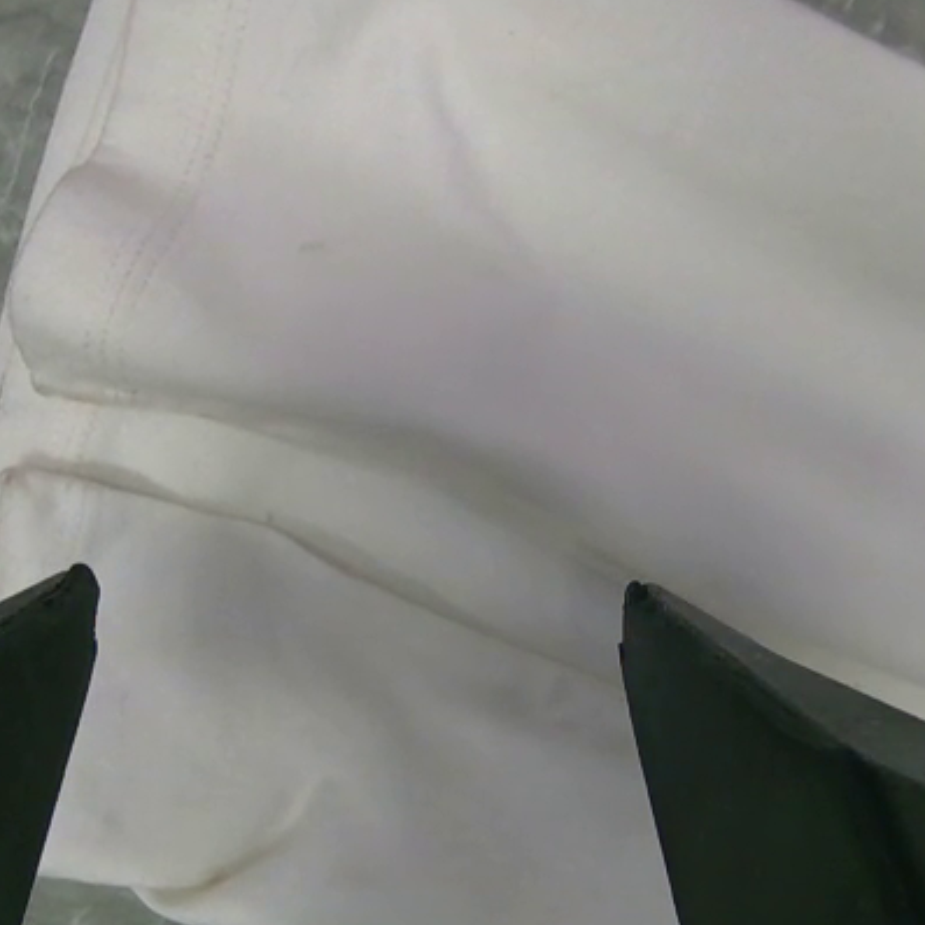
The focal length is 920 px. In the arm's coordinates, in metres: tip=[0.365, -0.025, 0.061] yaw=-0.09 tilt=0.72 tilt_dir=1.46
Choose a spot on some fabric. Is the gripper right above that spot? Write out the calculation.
Fabric: pixel (481, 276)
Where the gripper would land: (363, 536)
Gap right in the picture ≈ 0.024 m
Gap up in the picture ≈ 0.055 m
Picture right, in the arm's axes = (cos(yaw), sin(yaw)) = (cos(-0.09), sin(-0.09)) = (0.996, -0.090)
Picture up, in the arm's axes = (-sin(yaw), cos(yaw)) = (0.090, 0.996)
Move = gap right × picture right + gap up × picture up = 0.024 × (0.996, -0.090) + 0.055 × (0.090, 0.996) = (0.029, 0.053) m
Target = tip + move = (0.365, -0.025) + (0.029, 0.053) = (0.394, 0.028) m
Length of the move = √(0.029² + 0.053²) = 0.060 m
Lined up (within 0.02 m)? 0.060 ≥ 0.02, so no
